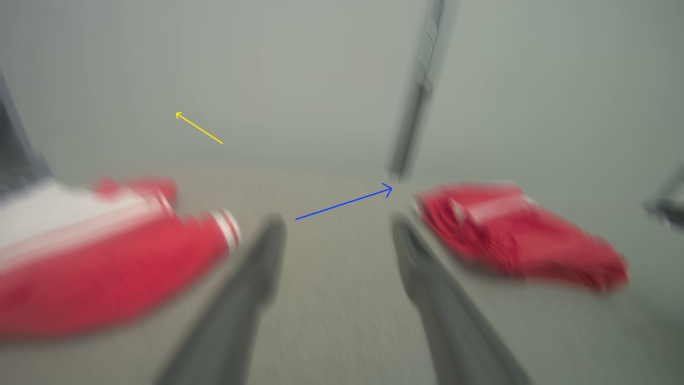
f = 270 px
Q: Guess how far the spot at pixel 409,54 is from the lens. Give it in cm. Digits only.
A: 63.5
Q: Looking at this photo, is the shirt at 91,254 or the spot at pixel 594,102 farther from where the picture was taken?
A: spot at pixel 594,102
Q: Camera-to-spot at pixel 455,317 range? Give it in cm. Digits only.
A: 6.1
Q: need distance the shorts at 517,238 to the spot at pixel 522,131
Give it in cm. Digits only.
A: 60.9
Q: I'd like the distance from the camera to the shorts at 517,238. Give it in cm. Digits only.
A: 26.7
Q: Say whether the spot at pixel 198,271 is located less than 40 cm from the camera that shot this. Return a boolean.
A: true
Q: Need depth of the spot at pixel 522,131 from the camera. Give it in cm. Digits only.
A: 73.7
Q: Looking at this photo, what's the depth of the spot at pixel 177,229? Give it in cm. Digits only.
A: 23.3
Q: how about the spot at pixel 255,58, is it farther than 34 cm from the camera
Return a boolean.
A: true
